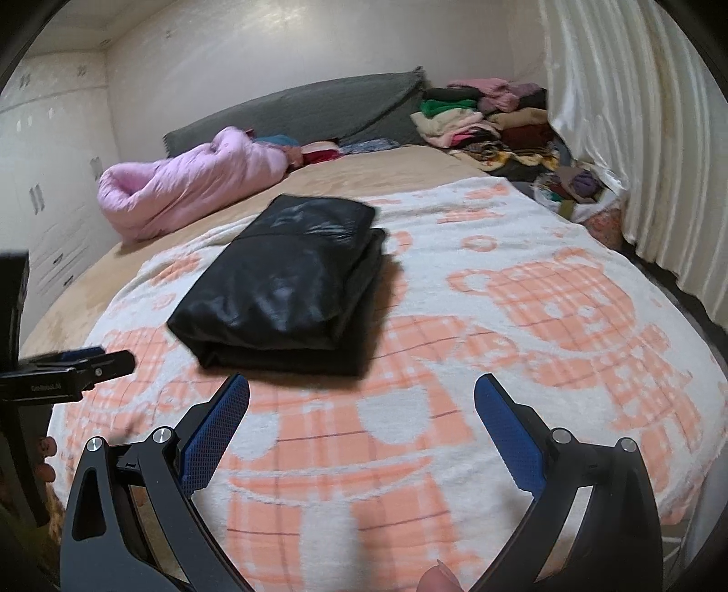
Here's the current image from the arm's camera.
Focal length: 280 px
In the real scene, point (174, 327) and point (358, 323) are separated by eight inches, point to point.
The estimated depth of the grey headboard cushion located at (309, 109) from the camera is sixty-seven inches.
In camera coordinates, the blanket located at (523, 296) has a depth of twelve inches.
